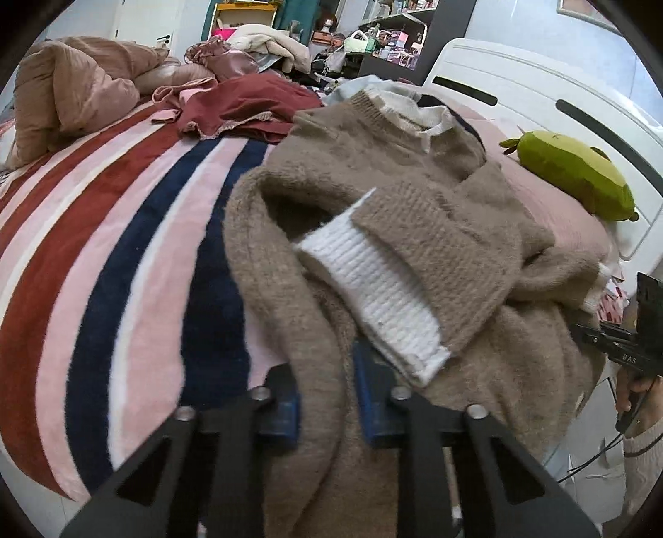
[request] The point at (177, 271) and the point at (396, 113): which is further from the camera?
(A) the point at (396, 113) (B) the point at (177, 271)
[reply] (A) the point at (396, 113)
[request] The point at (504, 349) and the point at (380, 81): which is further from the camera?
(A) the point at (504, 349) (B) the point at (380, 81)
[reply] (B) the point at (380, 81)
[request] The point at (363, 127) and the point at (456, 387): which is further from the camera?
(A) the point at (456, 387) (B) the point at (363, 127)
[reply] (B) the point at (363, 127)
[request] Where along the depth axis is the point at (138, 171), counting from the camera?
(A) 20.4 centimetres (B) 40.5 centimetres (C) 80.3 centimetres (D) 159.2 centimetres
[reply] (A) 20.4 centimetres
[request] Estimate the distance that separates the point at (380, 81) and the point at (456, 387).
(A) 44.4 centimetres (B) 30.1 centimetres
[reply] (A) 44.4 centimetres
